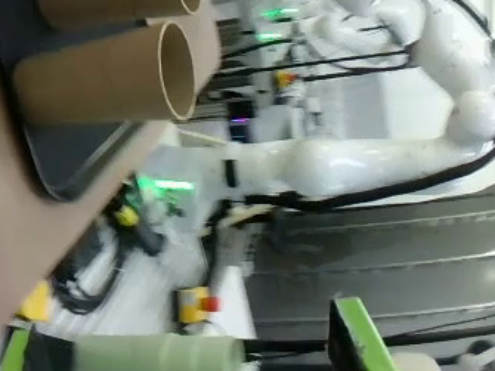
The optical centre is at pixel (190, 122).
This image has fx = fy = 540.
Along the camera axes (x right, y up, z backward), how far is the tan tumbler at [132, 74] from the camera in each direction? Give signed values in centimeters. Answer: [-4.8, 3.8, -42.2]
